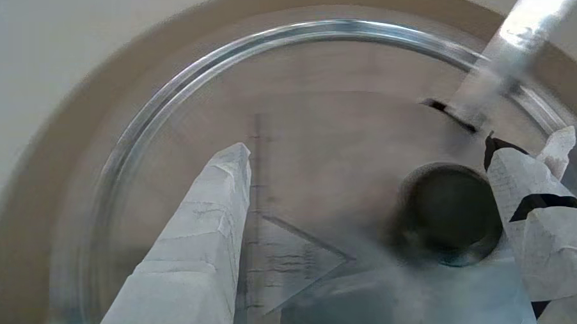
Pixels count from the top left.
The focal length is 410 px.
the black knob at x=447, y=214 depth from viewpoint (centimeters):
16.3
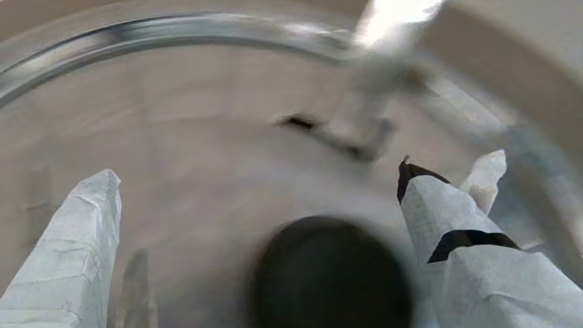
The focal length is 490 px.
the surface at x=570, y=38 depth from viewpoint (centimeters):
21.5
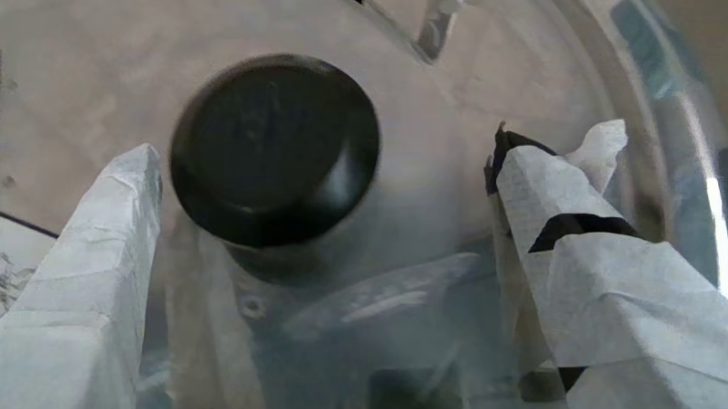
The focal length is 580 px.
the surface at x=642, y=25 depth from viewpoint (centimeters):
14.4
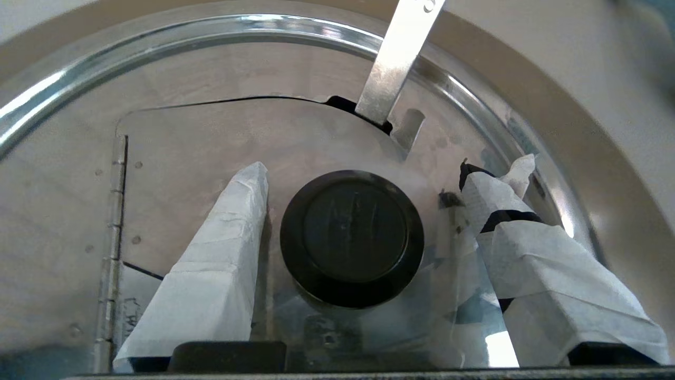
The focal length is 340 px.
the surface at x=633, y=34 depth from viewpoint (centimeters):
19.0
